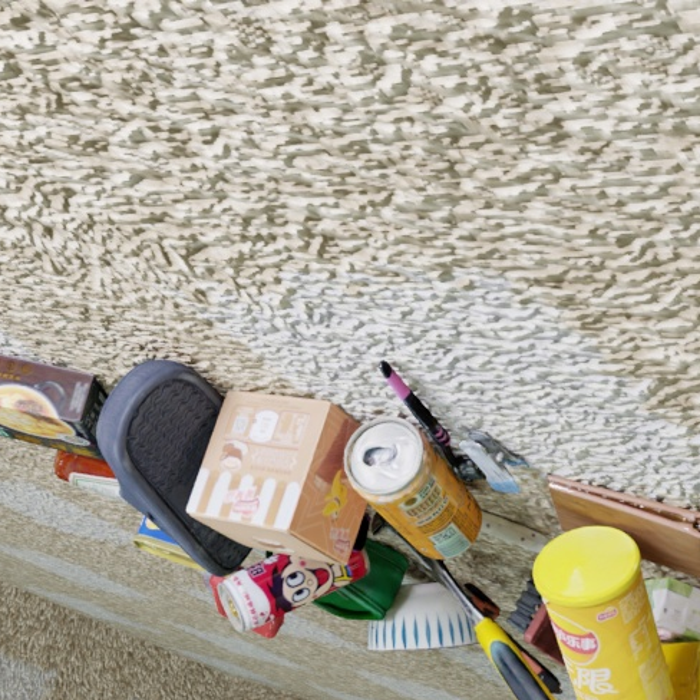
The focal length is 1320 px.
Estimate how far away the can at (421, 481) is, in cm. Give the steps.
Opposite edges: (356, 430), (471, 546)
True size across the line of sight ≈ 11.3 cm
Size in the image = √((471 − 356)² + (546 − 430)²) = 163 px
Distance = focal length × true size / size in the image = 1320 × 11.3 / 163 = 91.5 cm
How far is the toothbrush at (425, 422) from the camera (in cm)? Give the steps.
Opposite edges: (380, 363), (476, 481)
True size across the line of sight ≈ 9.6 cm
Size in the image = √((476 − 380)² + (481 − 363)²) = 152 px
Distance = focal length × true size / size in the image = 1320 × 9.6 / 152 = 83.4 cm
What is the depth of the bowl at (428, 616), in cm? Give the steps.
Opposite edges: (369, 622), (476, 619)
True size across the line of sight ≈ 11.0 cm
Size in the image = √((476 − 369)² + (622 − 619)²) = 107 px
Distance = focal length × true size / size in the image = 1320 × 11.0 / 107 = 135.7 cm
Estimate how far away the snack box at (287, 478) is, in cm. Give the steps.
Opposite edges: (203, 457), (366, 507)
True size across the line of sight ≈ 12.0 cm
Size in the image = √((366 − 203)² + (507 − 457)²) = 170 px
Distance = focal length × true size / size in the image = 1320 × 12.0 / 170 = 93.2 cm
